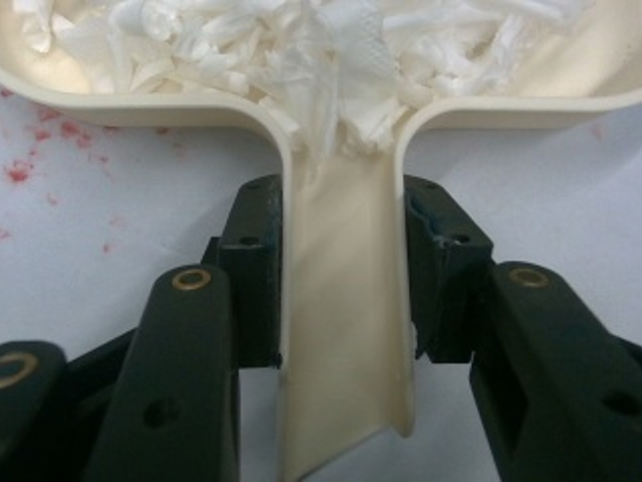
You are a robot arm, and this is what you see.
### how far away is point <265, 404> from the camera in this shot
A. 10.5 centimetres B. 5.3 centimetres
A

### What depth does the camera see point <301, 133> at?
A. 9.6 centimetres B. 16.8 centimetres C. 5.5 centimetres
A

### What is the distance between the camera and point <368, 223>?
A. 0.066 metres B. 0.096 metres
B

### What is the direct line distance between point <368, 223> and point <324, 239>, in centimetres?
1.0 centimetres

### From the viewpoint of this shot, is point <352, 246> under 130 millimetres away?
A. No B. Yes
B

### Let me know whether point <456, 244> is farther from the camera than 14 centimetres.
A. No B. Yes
A

